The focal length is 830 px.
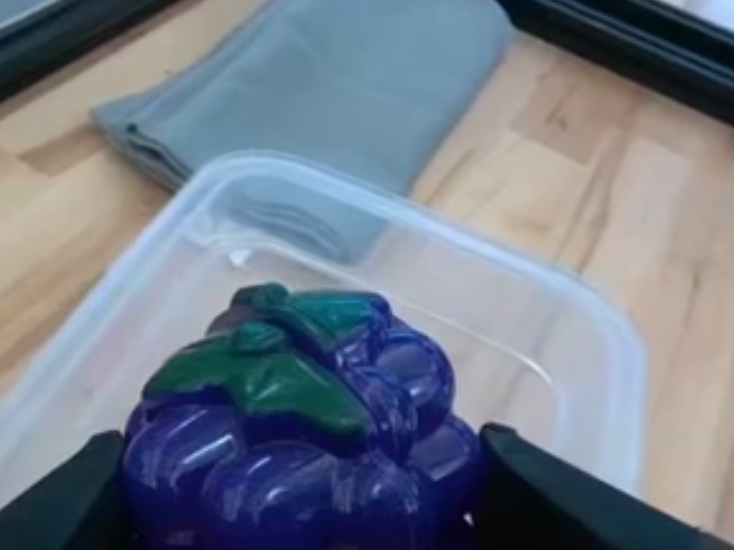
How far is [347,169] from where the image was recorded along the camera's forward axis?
363 millimetres

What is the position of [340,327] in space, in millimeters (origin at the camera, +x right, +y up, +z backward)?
(-4, -6, -102)

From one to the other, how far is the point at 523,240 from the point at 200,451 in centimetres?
30.9

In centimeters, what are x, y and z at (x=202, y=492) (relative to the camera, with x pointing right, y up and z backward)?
(-1.7, -2.3, -8.4)

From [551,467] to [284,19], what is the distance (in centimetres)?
35.7

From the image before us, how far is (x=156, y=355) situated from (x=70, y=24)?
192 millimetres

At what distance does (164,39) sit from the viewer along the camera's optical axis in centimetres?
41.6

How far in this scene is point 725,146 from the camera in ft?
1.615

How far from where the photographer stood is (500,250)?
22.9 cm

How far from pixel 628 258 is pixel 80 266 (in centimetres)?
24.2

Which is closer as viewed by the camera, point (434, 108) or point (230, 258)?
point (230, 258)

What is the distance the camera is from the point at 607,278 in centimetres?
38.0

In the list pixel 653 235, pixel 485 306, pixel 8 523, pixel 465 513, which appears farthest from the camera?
pixel 653 235

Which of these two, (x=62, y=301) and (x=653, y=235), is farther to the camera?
(x=653, y=235)

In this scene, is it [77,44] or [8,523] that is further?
[77,44]

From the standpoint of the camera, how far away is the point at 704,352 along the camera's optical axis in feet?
1.190

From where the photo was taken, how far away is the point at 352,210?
229 millimetres

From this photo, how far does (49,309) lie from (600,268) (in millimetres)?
236

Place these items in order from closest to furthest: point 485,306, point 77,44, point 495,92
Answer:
point 485,306 < point 77,44 < point 495,92

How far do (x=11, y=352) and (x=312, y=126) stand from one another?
6.77 inches

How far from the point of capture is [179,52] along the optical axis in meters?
0.411

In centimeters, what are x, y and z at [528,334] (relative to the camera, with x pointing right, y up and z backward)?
(4.2, -1.7, -23.3)

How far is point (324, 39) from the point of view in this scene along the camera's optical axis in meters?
0.416
